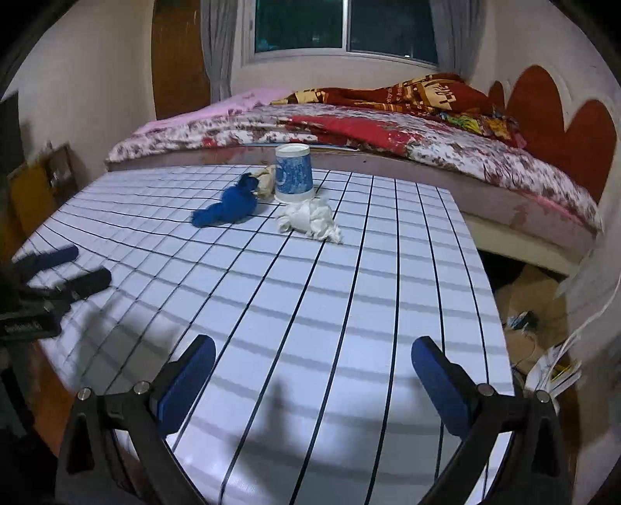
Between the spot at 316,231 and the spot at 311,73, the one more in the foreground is the spot at 316,231.
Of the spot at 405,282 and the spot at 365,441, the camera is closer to the spot at 365,441.
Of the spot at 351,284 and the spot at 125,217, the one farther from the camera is the spot at 125,217.
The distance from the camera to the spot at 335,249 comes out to 10.9 inches.
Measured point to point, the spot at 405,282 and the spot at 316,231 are 4.6 inches apart.
